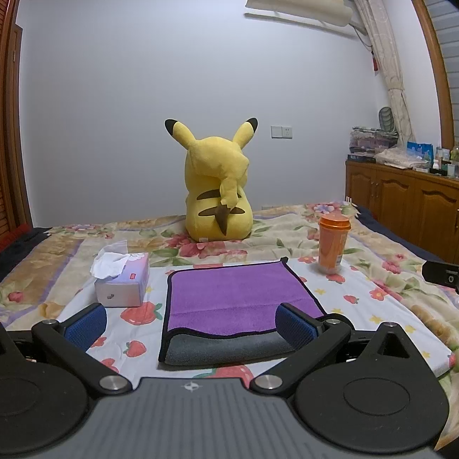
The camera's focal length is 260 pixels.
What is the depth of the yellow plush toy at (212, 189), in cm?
87.3
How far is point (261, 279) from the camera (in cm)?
57.2
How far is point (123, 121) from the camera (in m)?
1.648
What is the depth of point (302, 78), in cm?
160.1
